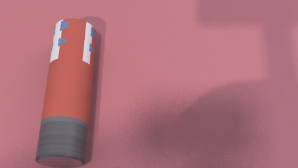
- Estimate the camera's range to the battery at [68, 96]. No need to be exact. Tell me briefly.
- Looks like 16 cm.
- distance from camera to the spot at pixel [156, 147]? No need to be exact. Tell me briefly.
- Its depth is about 17 cm.
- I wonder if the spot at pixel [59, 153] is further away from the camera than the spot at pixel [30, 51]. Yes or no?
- no
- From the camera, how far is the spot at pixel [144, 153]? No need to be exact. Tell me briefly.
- 17 cm.
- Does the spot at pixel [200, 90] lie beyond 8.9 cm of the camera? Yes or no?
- yes
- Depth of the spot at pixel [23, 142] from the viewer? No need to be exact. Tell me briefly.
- Approximately 17 cm.
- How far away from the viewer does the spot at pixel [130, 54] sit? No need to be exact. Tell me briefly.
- Roughly 19 cm from the viewpoint.
